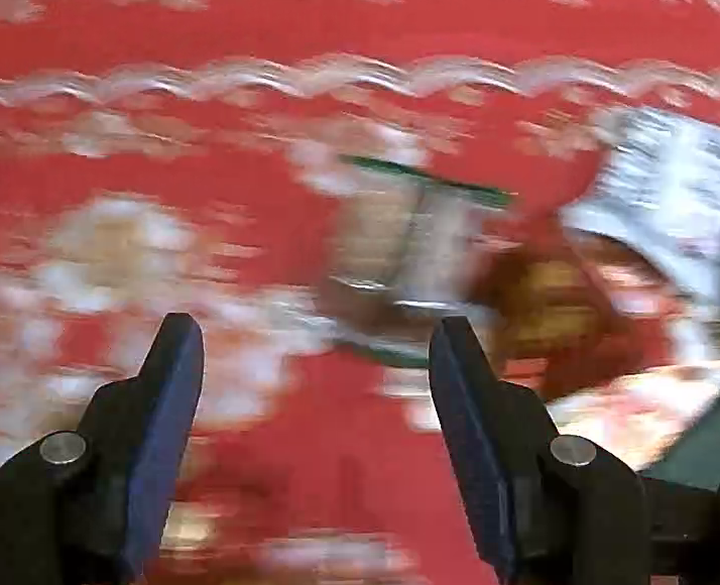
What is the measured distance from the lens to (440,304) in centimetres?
19.4

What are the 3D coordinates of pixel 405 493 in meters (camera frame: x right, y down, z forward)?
(0.015, 0.064, 0.191)

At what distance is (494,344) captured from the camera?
18.9cm

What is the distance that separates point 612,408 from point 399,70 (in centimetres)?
17.1

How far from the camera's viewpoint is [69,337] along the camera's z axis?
8.46 inches

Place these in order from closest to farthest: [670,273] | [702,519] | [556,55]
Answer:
1. [702,519]
2. [670,273]
3. [556,55]

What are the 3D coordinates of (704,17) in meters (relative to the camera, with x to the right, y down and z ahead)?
(0.194, -0.141, 0.280)

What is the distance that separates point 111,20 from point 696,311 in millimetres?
314

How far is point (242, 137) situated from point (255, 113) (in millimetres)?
14

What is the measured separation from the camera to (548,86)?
0.260 meters

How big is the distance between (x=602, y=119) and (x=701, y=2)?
126 millimetres

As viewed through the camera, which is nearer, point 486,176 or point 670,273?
point 670,273

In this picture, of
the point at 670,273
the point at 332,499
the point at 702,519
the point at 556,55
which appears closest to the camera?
the point at 702,519

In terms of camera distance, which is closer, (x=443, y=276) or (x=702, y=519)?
(x=702, y=519)

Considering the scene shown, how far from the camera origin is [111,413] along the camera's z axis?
88 mm

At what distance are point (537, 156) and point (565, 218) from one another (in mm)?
31

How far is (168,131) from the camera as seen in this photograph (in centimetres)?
25.5

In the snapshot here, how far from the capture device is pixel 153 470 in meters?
0.084

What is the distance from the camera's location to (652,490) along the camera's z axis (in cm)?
7.5

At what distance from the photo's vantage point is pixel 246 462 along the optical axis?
0.196 m

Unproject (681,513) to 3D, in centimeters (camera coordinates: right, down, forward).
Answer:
(4.2, 3.1, 7.1)

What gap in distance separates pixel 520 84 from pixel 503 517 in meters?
0.233

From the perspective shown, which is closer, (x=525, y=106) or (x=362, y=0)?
(x=525, y=106)
